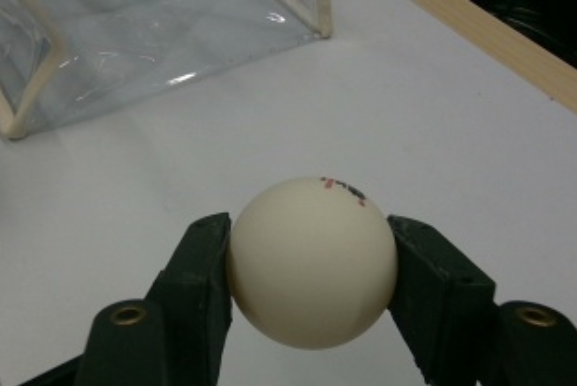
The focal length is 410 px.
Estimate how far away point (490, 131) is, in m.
0.284
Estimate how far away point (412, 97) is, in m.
0.296
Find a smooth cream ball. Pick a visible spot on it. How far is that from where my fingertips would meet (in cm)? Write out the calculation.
Where the fingertips would meet: at (306, 247), depth ≈ 11.2 cm
Smooth cream ball: at (311, 263), depth ≈ 7.5 cm
Ahead = object depth - fingertip depth = 7.5 - 11.2 = -3.7 cm
Right of the fingertips ≈ -0.2 cm
Down from the fingertips ≈ 0.1 cm
Straight-line distance = √(ahead² + right² + down²) = √((-3.7)² + (-0.2)² + 0.1²) = 3.7 cm
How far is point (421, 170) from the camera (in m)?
0.258
